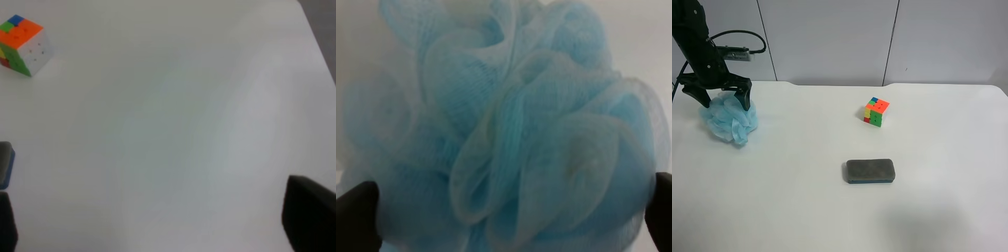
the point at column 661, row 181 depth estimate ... 11.0 cm
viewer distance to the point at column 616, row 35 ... 17.7 cm
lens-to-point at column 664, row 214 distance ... 10.8 cm
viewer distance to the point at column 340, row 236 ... 9.3 cm
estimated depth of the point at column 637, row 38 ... 17.8 cm
